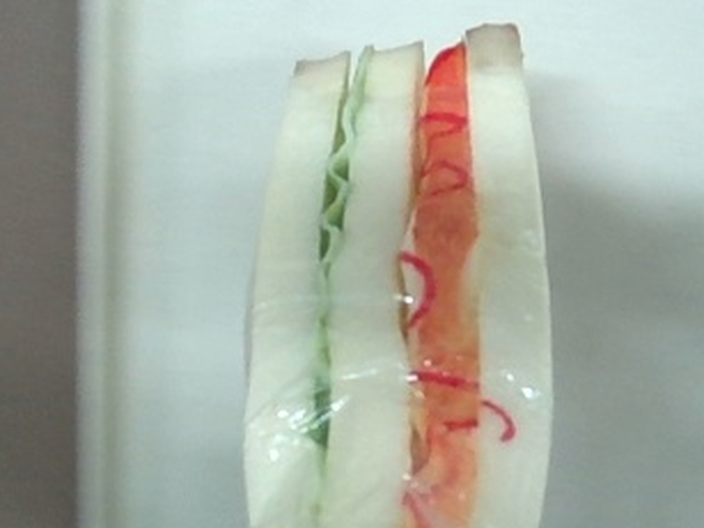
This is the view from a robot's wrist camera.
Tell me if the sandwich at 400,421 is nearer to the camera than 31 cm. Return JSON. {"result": true}
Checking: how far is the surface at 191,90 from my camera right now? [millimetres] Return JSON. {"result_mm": 241}
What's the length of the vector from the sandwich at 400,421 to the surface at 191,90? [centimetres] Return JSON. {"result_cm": 14}
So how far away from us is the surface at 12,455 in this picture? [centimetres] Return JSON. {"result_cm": 28}
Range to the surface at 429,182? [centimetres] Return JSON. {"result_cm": 15}
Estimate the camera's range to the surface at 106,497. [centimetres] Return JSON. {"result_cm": 28}
